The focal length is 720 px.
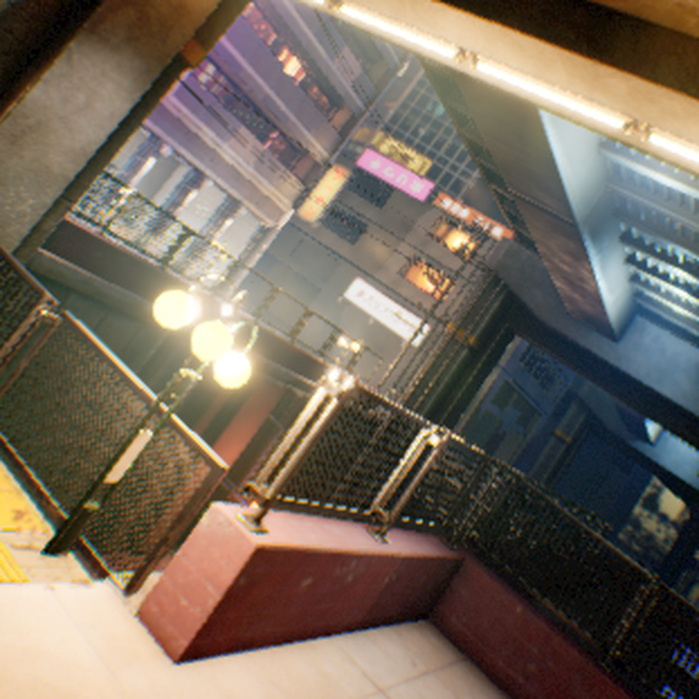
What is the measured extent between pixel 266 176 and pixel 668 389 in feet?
65.8

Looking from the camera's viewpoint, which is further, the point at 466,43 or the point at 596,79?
the point at 466,43

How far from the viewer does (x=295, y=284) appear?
173 feet

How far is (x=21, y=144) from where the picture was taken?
10.8 m

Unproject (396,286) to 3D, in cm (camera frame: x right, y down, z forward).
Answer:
(303, -415, 4426)

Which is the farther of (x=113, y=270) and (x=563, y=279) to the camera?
(x=563, y=279)

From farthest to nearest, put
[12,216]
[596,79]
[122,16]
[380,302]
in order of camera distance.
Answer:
[380,302] → [12,216] → [122,16] → [596,79]

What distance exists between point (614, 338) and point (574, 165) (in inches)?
497

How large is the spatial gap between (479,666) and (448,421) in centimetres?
2066

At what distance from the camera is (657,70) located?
6.54 meters

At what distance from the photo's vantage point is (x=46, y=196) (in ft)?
38.1

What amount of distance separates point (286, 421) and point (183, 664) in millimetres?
19045

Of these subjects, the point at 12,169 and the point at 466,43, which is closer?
the point at 466,43

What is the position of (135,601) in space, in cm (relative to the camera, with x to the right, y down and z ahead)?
(-149, 173, 575)

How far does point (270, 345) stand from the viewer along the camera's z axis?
23389 millimetres

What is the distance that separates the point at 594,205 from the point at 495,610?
35.4 feet

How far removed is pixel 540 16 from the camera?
7244mm

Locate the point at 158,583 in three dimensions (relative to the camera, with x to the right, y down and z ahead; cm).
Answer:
(-133, 160, 572)

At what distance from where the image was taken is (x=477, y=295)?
2916cm

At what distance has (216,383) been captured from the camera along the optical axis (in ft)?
69.5

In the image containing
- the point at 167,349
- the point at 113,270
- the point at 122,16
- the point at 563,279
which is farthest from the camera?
the point at 563,279

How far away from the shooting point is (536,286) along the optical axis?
2792 cm

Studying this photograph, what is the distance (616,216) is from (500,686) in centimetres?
1263
